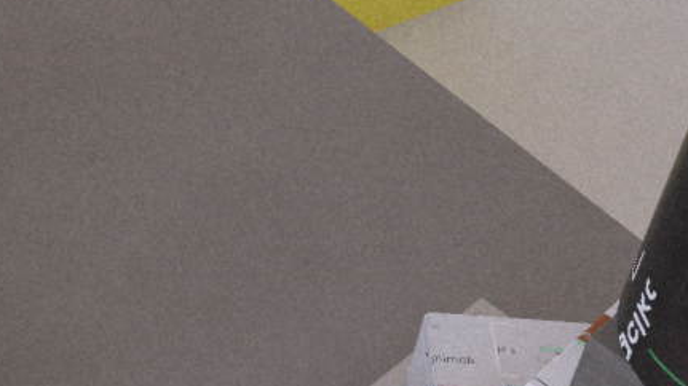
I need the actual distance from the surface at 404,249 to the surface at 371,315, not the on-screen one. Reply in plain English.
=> The distance is about 4.5 centimetres.
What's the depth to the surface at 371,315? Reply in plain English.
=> 60.7 centimetres, roughly.
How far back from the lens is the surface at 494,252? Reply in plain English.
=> It's roughly 64.9 centimetres from the lens.
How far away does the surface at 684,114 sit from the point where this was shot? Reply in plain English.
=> About 186.9 centimetres from the camera.
